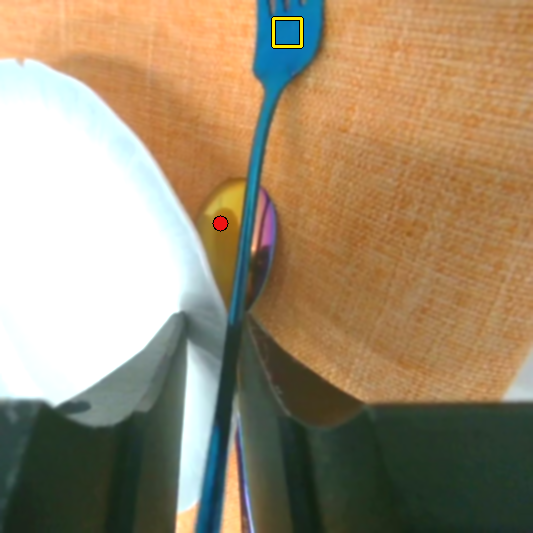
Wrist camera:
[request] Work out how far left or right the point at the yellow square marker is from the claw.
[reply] Right by 2.2 cm
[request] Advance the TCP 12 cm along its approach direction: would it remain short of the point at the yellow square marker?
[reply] Nope
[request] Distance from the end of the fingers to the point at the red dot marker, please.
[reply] 3.7 cm
